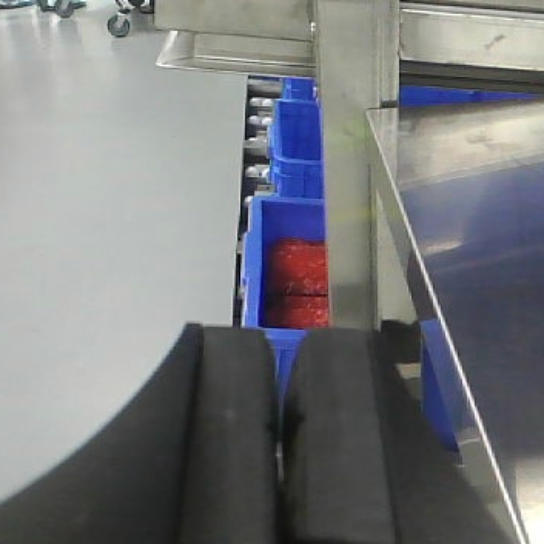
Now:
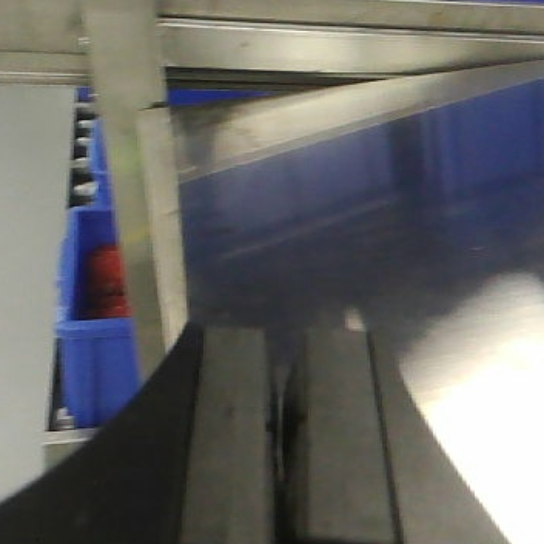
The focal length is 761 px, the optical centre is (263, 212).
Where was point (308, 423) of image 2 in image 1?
on the gripper
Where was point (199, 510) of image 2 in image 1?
on the gripper
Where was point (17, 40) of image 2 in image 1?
[237, 23]
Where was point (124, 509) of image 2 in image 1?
on the gripper
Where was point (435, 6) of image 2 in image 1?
out of view
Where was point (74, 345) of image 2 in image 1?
hidden
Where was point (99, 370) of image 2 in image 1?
hidden
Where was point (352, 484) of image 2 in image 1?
on the gripper
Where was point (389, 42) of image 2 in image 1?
out of view
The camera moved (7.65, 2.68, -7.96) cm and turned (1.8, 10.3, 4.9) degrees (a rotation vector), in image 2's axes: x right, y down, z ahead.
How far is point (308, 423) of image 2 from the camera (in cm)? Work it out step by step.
Same point in image 1: it moves with the camera, so can't triangulate
Depth by eye ≈ 9.0 cm
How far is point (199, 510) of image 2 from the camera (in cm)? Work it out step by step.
Same point in image 1: it moves with the camera, so can't triangulate
Depth by eye ≈ 7.5 cm
